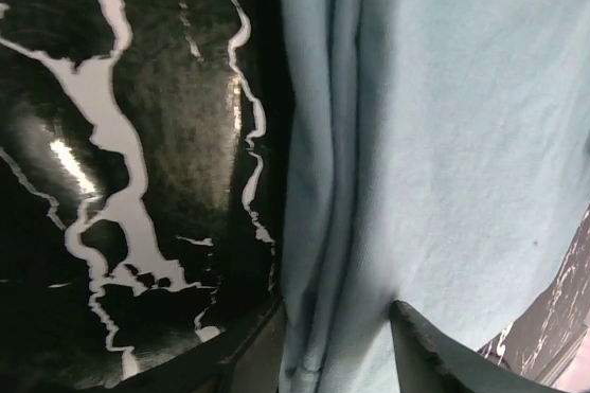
How far must you still advance to be level with the cloth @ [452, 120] (cm)? Answer in a sentence.
The along-axis distance from the fingertips to the cloth works out to 4.6 cm.
Is the cloth on the gripper's line, within 3 cm?
no
